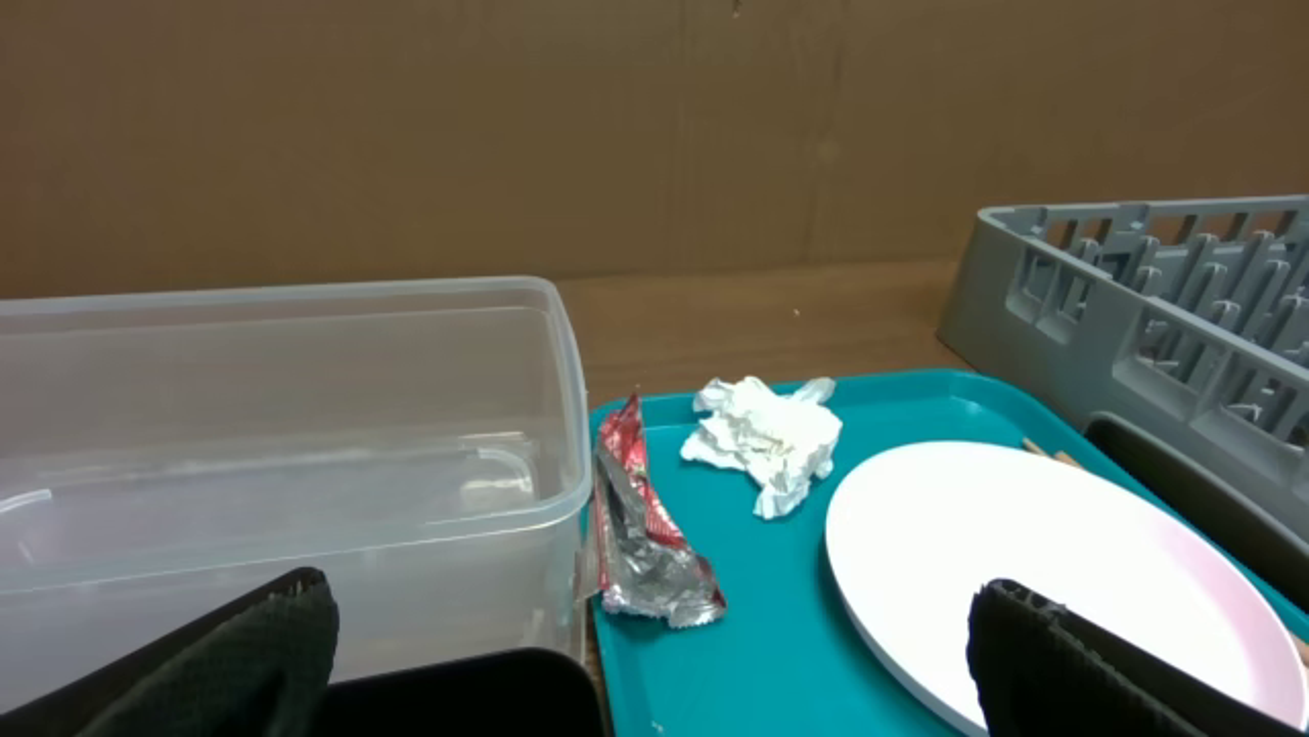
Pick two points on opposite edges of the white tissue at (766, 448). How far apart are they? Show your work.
True size: about 8.3 cm
Edge pixels: (684, 446), (833, 450)
Apparent size = sqrt((833 - 684)^2 + (450 - 446)^2) = 149 px
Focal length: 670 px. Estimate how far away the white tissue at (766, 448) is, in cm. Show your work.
Depth = focal length * true size / apparent size = 670 * 8.3 / 149 = 37.3 cm
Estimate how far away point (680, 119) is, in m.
0.567
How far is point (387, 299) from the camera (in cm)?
33.6
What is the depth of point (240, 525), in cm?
32.8
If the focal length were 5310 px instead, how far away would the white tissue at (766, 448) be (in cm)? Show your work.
Depth = focal length * true size / apparent size = 5310 * 8.3 / 149 = 295.8 cm
